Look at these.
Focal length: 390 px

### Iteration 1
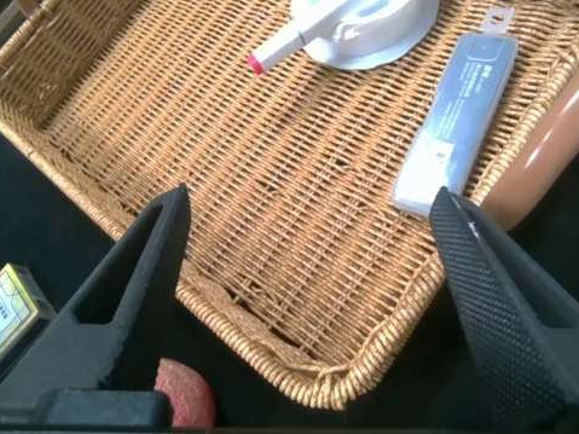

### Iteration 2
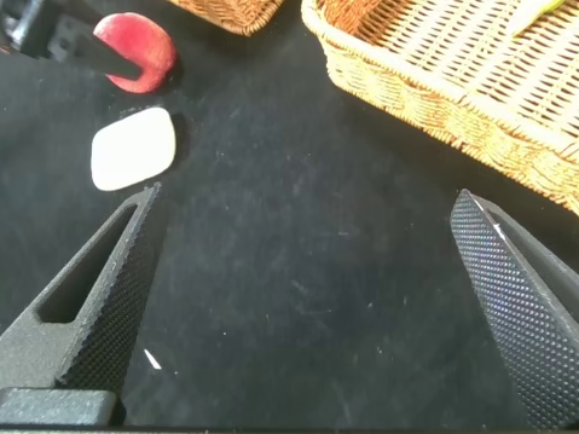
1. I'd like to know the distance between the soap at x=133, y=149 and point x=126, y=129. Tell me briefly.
approx 24 millimeters
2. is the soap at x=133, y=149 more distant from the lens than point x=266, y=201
yes
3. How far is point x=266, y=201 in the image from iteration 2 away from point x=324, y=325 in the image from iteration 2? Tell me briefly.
About 106 millimeters, straight-line.
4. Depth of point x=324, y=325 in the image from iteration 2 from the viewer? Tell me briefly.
About 269 millimeters.
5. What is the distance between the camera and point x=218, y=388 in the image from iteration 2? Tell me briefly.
Depth: 285 millimeters.
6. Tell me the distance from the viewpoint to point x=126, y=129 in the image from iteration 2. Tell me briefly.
About 380 millimeters.
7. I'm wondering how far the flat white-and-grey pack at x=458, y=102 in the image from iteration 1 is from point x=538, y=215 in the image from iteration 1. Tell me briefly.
Somewhere around 81 millimeters.
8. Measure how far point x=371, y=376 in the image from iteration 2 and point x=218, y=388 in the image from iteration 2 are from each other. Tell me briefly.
Somewhere around 113 millimeters.
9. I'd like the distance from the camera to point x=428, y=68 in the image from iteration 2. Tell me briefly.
290 millimeters or so.
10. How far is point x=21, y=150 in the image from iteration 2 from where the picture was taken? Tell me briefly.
Estimated at 441 millimeters.
